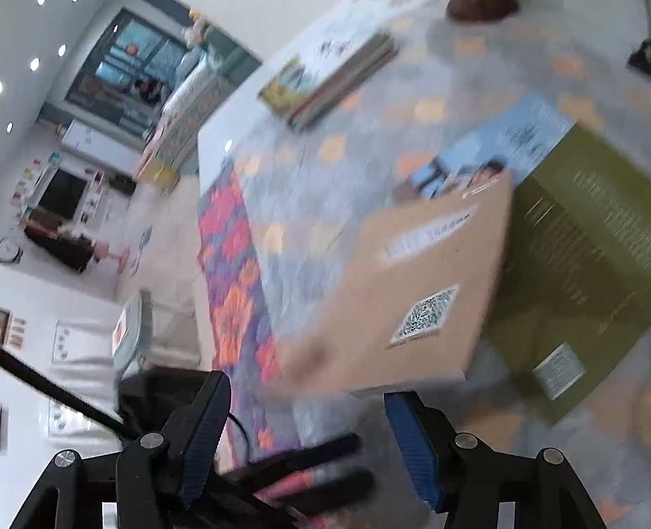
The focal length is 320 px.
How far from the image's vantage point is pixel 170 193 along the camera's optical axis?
2.809m

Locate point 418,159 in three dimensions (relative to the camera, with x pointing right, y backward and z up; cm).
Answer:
(10.0, -31.1, 11.3)

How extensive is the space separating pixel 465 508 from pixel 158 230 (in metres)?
3.103

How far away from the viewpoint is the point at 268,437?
0.299 meters

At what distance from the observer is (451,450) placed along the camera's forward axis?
67 millimetres

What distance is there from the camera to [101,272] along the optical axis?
3.042 m

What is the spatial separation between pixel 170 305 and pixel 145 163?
1644mm

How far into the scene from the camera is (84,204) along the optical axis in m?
3.161

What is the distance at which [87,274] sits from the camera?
2.890 m

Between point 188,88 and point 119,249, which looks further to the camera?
point 119,249

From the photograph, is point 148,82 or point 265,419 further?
point 148,82

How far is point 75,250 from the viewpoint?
2.806 m

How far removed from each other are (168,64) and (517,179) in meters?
4.915

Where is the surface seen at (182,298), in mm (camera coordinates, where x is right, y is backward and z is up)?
(-939, -1908, -215)

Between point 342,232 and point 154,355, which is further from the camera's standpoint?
point 154,355

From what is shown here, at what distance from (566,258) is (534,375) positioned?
3.53 inches

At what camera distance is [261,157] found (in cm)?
50.8

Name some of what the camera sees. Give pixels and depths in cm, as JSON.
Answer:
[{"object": "table", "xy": [300, 180], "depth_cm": 41.7}]
